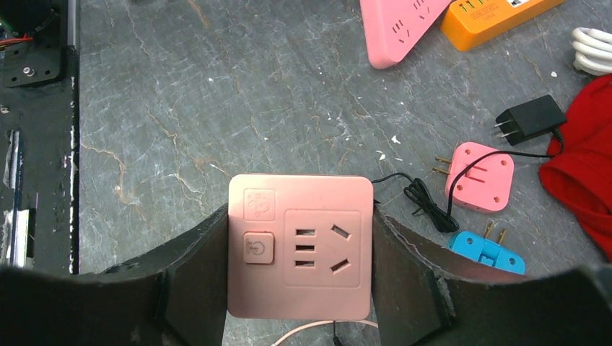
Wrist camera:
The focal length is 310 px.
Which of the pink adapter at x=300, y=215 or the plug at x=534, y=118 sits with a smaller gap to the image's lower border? the pink adapter
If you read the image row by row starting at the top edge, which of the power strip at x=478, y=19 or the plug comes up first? the power strip
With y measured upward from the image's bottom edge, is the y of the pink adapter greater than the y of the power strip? no
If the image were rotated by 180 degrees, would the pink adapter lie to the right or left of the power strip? right
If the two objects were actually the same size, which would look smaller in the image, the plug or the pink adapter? the plug
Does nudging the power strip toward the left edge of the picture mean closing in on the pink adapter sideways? yes
